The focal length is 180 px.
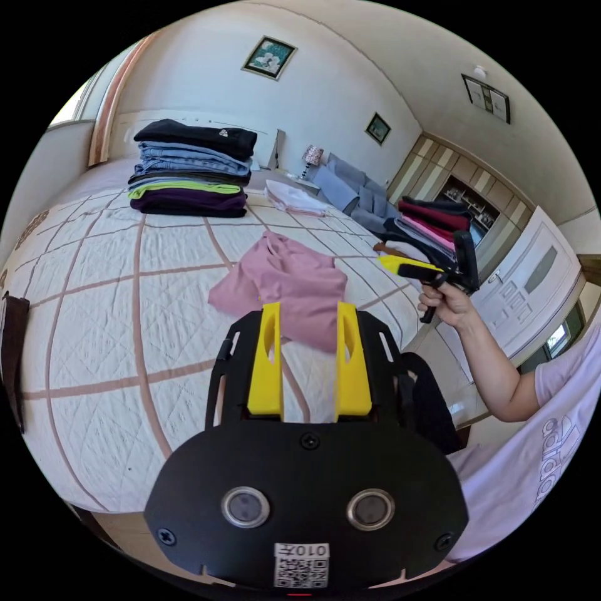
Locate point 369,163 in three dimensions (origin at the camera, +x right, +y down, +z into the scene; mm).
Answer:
(1158, -2493, 2308)

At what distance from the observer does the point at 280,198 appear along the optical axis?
26.96 inches

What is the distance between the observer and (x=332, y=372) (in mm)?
269

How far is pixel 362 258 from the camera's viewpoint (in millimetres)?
650

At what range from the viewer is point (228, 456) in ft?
0.13

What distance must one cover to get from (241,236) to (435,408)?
0.70 metres

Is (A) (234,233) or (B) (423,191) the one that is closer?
(A) (234,233)

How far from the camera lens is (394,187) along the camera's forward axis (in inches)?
114.56

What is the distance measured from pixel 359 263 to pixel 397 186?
372.1cm

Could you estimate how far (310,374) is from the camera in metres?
0.25

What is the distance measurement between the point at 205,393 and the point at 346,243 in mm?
704

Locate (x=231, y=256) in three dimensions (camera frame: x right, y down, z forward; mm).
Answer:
(-154, -109, 355)

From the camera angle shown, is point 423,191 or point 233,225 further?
point 423,191

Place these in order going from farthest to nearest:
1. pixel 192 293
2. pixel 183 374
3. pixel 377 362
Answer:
pixel 192 293, pixel 183 374, pixel 377 362

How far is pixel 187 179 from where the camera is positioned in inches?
14.30

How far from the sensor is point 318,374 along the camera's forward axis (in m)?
0.26

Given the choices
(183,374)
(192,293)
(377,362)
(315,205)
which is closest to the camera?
(377,362)

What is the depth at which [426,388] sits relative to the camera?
384mm

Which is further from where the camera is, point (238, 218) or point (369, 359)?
point (238, 218)

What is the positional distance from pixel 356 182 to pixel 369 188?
1.306 ft

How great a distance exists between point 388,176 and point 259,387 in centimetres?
417.2

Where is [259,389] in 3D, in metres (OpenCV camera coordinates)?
(-0.018, 0.035, 0.068)

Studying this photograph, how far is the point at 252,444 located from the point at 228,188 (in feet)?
2.00
